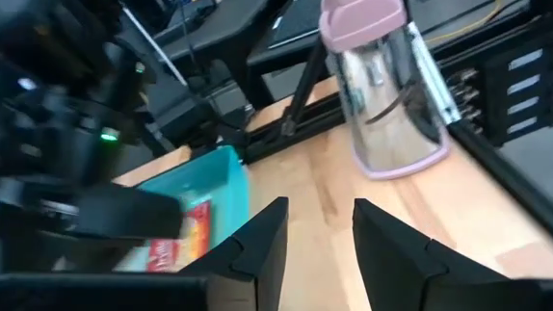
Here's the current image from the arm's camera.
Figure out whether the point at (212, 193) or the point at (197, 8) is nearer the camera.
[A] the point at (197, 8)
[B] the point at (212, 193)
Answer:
B
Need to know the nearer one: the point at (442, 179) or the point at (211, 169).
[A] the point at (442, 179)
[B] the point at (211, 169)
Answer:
A
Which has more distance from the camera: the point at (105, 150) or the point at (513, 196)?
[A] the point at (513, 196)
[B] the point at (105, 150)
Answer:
A
